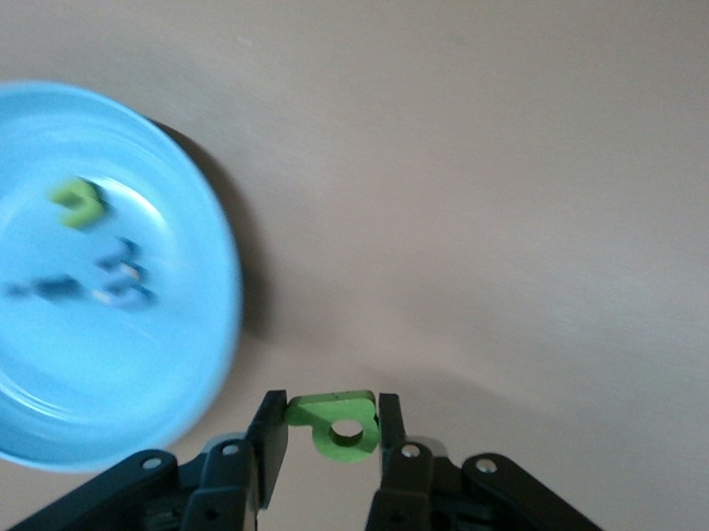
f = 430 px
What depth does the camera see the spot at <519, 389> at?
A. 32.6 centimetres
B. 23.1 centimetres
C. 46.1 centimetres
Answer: B. 23.1 centimetres
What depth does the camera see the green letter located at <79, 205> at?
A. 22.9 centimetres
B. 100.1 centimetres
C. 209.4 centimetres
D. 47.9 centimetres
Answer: A. 22.9 centimetres
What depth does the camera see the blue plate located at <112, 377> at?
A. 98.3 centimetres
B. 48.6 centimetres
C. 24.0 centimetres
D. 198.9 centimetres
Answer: C. 24.0 centimetres
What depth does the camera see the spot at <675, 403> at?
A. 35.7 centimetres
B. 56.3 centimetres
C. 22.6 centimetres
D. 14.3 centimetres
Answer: C. 22.6 centimetres
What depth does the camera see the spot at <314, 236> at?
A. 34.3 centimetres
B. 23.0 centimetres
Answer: B. 23.0 centimetres
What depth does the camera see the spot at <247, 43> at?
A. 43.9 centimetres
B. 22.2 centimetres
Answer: B. 22.2 centimetres
